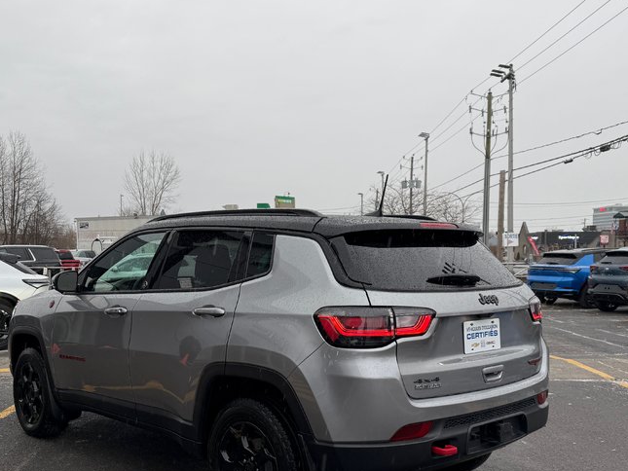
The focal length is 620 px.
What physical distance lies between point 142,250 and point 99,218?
45.1m

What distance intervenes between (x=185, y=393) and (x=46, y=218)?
56.4 m

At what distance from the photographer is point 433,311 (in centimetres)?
297

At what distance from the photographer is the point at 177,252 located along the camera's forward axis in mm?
3834

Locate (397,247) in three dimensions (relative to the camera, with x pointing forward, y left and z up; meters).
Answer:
(3.23, -0.43, -0.07)

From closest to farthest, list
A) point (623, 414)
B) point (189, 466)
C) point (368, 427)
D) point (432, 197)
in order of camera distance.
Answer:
point (368, 427), point (189, 466), point (623, 414), point (432, 197)

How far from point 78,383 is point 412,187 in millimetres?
49113

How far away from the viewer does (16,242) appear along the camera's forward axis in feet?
164

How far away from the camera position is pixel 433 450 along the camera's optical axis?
290 centimetres

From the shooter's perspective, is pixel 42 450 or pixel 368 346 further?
pixel 42 450

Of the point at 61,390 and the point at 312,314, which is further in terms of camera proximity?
the point at 61,390

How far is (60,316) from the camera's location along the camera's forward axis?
175 inches

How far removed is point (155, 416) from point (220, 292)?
3.18 ft

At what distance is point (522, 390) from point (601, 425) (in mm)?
2686

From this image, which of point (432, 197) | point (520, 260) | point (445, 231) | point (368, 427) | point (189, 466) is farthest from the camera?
point (432, 197)

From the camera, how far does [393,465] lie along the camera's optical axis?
9.17ft

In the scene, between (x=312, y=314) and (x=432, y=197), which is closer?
(x=312, y=314)

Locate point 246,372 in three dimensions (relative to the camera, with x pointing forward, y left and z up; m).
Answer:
(3.06, 0.34, -0.69)

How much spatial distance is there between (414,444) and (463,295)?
2.61 feet

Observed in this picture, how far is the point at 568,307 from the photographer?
1758 centimetres

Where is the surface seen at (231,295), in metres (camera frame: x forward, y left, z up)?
(3.29, 0.45, -0.32)

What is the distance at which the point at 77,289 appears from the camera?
438 cm

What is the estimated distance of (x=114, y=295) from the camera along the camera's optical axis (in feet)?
13.3
